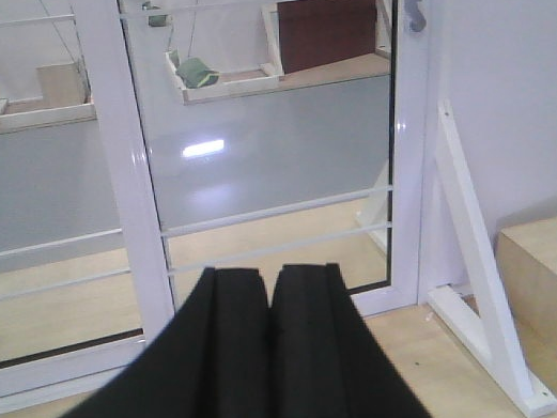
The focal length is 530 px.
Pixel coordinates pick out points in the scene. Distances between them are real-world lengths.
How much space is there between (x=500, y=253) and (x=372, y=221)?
350mm

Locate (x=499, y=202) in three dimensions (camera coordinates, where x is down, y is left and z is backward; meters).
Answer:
(-0.017, -0.564, -1.361)

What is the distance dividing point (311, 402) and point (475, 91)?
1256 millimetres

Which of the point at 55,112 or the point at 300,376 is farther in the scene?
the point at 55,112

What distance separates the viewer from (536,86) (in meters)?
1.248

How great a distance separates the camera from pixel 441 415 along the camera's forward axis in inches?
44.30

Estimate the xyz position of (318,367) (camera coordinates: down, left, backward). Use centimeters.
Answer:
(2.5, -0.6, -8.6)

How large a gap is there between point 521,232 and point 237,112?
0.782 metres

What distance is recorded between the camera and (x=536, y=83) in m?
1.246

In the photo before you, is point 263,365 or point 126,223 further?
point 126,223

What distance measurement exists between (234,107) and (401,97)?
0.376 m

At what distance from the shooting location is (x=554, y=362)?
4.049 feet

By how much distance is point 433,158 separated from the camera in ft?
4.102

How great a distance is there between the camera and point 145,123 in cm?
104.6

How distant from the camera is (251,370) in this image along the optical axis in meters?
0.087

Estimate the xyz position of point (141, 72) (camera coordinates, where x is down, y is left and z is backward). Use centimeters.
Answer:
(-26.3, 26.3, -99.6)

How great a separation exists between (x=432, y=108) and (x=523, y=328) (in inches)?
23.25

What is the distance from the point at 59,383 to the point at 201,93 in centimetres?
75.0

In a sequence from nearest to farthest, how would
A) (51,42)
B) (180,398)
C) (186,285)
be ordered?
(180,398), (51,42), (186,285)

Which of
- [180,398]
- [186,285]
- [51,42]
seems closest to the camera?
[180,398]

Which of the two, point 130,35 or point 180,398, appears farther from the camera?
point 130,35

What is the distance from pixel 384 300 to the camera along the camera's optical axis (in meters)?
1.407

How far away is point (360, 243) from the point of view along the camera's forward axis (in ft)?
4.370
